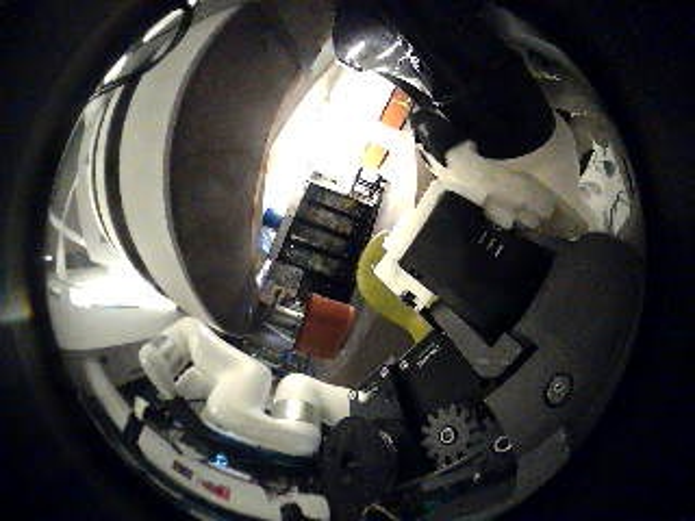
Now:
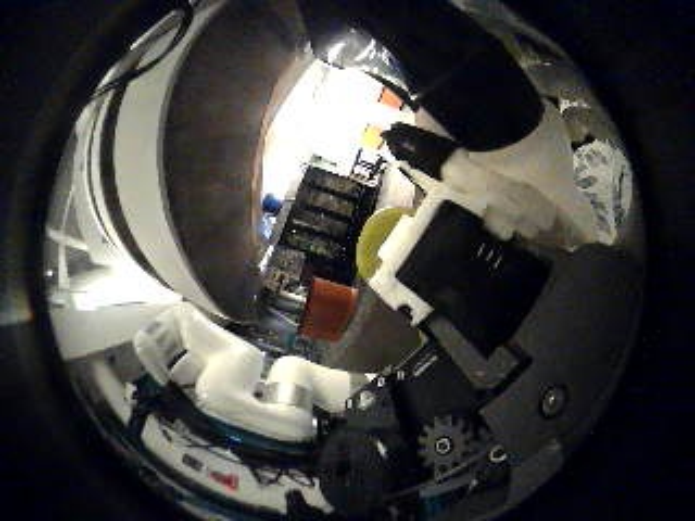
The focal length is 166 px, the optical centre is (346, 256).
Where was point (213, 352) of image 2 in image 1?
[224, 370]
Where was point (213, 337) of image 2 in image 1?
[226, 356]
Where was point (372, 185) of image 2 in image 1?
[371, 204]
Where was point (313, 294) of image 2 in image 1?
[311, 309]
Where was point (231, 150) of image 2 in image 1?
[235, 163]
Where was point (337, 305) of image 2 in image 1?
[335, 321]
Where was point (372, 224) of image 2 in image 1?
[374, 244]
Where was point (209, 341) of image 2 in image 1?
[221, 360]
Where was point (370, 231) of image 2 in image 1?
[372, 251]
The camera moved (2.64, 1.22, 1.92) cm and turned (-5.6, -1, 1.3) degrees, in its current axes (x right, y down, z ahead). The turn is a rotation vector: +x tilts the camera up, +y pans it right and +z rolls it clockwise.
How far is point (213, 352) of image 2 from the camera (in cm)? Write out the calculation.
Same point in image 1: (224, 370)
Lens distortion: too large to triangulate
Depth ≈ 21.4 cm
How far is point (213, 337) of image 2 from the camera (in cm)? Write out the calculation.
Same point in image 1: (226, 356)
Lens distortion: too large to triangulate
Depth ≈ 23.5 cm
